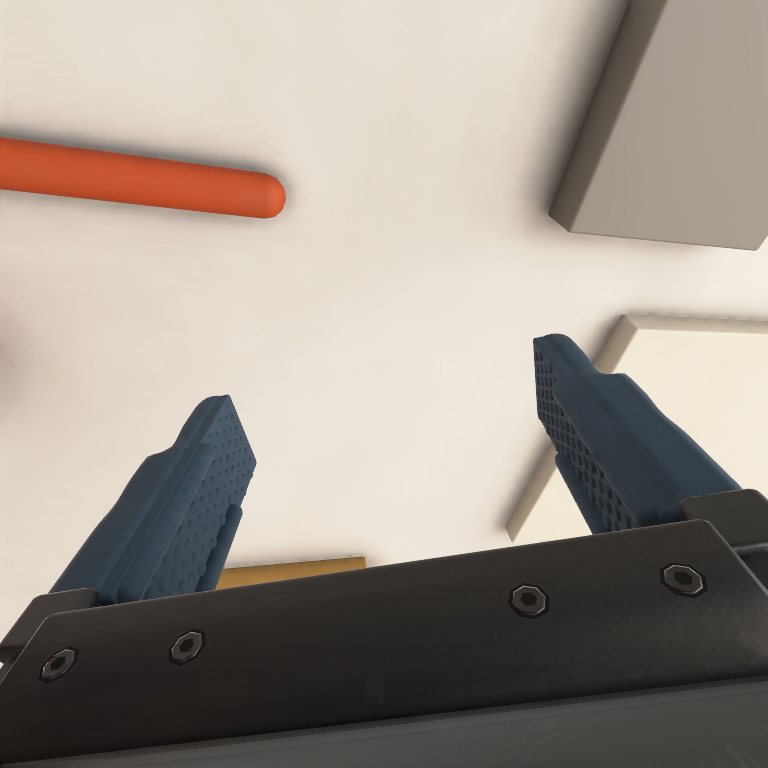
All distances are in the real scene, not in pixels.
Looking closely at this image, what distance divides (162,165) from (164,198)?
0.014 metres

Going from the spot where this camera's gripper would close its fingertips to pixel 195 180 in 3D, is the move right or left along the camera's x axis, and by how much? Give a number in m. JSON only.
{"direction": "left", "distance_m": 0.089}

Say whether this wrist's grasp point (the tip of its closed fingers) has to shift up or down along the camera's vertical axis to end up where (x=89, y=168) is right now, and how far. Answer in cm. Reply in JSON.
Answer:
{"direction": "up", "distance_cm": 10.2}

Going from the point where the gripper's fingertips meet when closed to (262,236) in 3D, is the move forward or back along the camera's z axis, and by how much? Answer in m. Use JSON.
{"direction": "forward", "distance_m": 0.112}

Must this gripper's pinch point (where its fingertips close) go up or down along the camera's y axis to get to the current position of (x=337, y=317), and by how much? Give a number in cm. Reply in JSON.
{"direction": "up", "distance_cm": 5.0}

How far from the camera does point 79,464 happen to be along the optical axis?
34.7 cm

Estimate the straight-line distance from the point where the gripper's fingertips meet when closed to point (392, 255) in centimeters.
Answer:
15.9

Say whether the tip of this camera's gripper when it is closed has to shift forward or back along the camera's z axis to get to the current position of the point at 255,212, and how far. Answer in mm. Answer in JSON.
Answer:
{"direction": "forward", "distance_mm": 83}

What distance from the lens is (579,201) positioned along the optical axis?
0.260 m

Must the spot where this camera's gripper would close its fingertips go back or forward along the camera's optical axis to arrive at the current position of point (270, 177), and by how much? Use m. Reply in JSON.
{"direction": "forward", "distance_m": 0.082}

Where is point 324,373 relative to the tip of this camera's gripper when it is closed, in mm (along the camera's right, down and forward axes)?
(-43, -14, 183)

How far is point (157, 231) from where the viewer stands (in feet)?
0.831

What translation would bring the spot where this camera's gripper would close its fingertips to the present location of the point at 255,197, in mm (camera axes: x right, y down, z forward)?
(-63, -97, 78)

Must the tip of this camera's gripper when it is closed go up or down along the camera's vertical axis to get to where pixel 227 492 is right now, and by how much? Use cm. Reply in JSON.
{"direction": "down", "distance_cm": 2.4}

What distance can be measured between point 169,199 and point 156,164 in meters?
0.015

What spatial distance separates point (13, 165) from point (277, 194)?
4.36 inches

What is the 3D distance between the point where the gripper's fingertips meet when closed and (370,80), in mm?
169

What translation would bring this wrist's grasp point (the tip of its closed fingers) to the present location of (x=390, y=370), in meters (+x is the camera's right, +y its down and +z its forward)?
(0.004, -0.016, 0.193)

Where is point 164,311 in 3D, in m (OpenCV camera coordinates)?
(-0.131, -0.043, 0.283)

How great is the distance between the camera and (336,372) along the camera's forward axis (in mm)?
338
